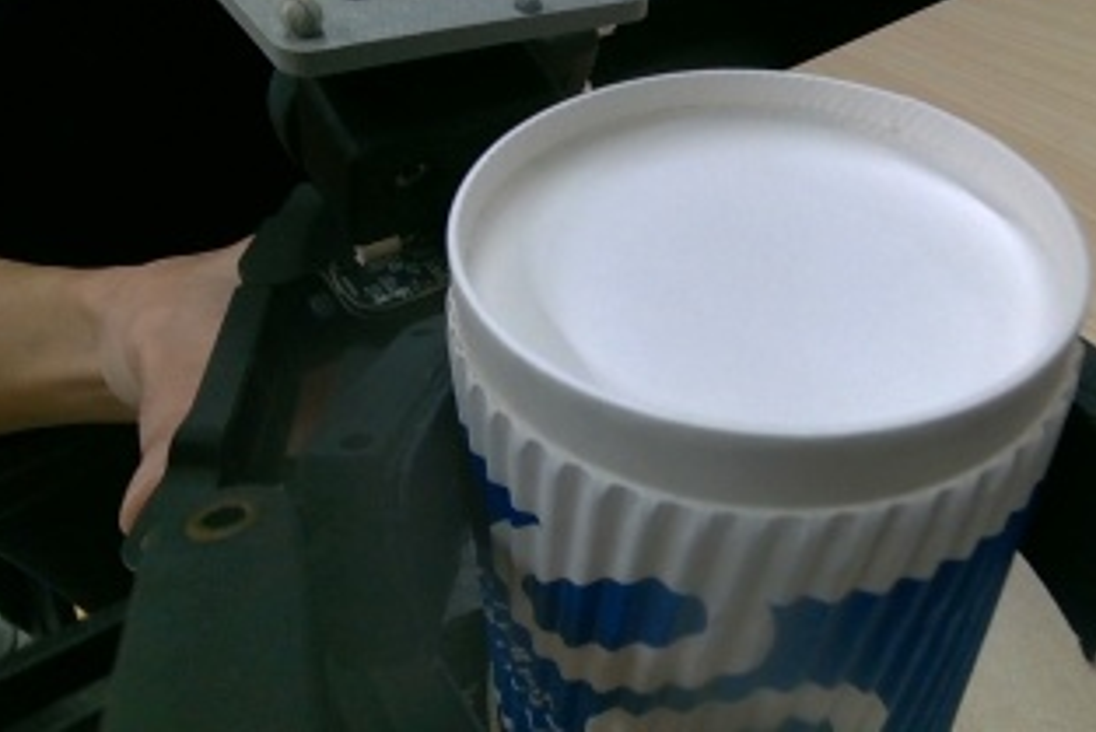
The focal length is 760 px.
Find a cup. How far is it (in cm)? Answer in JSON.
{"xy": [768, 302], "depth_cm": 7.0}
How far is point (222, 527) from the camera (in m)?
0.06
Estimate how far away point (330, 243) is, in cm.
15.0
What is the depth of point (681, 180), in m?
0.08
